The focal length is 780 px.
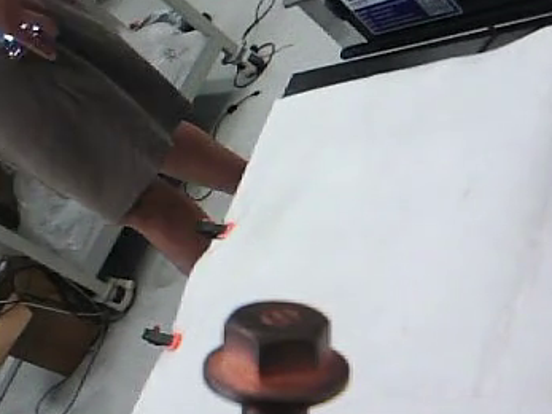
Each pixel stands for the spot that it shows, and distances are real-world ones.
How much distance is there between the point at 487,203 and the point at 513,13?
215 mm

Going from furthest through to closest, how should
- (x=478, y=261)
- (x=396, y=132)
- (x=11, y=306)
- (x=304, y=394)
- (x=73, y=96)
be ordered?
(x=11, y=306) > (x=73, y=96) > (x=396, y=132) > (x=478, y=261) > (x=304, y=394)

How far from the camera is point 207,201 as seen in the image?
2.495 m

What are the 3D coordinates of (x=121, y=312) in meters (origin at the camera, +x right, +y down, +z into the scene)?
(-0.500, 0.343, 2.523)

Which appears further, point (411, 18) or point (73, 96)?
point (73, 96)

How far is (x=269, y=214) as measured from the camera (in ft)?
2.512

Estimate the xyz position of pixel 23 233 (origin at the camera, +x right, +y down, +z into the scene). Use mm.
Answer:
(-828, 86, 2563)

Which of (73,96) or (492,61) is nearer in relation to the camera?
(492,61)

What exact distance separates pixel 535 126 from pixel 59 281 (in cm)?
217.7

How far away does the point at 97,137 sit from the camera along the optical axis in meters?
1.331

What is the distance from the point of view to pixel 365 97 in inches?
29.51

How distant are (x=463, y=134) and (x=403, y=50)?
0.559 feet

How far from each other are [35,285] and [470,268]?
2.148 meters

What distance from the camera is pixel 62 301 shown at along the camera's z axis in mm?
2505

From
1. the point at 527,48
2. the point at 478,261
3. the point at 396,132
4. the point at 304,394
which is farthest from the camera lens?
the point at 396,132

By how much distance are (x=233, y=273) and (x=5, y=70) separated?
65.5 centimetres

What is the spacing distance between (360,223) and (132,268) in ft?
6.772

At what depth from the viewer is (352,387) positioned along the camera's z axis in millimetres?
563

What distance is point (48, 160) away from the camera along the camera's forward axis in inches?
52.06

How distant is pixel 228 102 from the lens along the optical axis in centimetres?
271.6

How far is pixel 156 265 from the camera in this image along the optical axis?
2.522m

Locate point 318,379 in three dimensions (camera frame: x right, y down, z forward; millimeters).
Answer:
(5, 22, 98)

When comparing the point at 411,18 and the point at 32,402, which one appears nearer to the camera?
the point at 411,18
